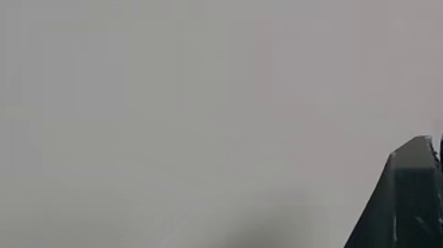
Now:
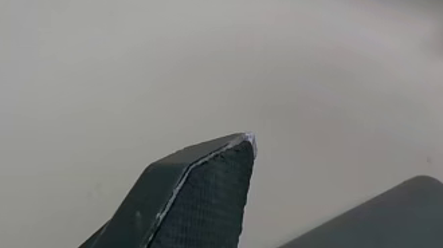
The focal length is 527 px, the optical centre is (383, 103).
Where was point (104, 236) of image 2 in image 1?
on the gripper
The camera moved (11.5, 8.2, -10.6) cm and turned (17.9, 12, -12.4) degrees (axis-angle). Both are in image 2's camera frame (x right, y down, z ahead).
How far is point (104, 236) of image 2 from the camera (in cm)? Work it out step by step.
Match in image 1: it moves with the camera, so can't triangulate
Estimated depth ≈ 6.4 cm
